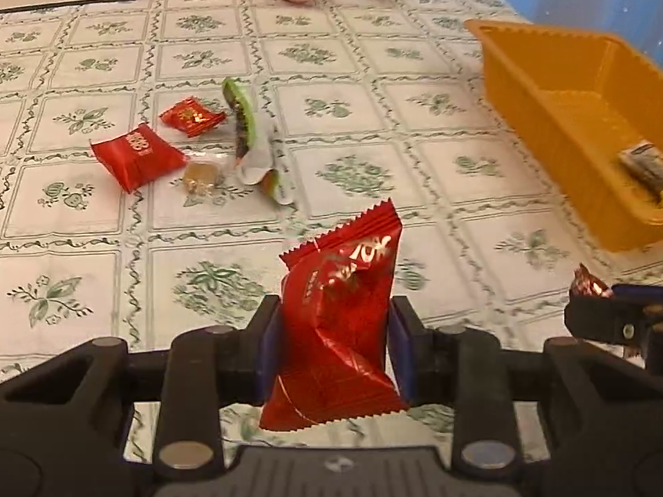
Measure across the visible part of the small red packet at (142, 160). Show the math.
Real size: about 3.5 cm
Endpoints: (128, 132), (152, 180)
Size in the image = sqrt((152 - 128)^2 + (180 - 132)^2) = 54 px
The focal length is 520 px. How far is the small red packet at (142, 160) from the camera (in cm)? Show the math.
Distance from the camera = focal length * real size / size in the image = 520 * 3.5 / 54 = 33.7 cm
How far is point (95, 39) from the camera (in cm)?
47.0
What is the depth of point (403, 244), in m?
0.317
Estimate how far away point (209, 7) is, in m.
0.555
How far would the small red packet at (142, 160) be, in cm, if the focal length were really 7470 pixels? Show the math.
Distance from the camera = focal length * real size / size in the image = 7470 * 3.5 / 54 = 484.2 cm
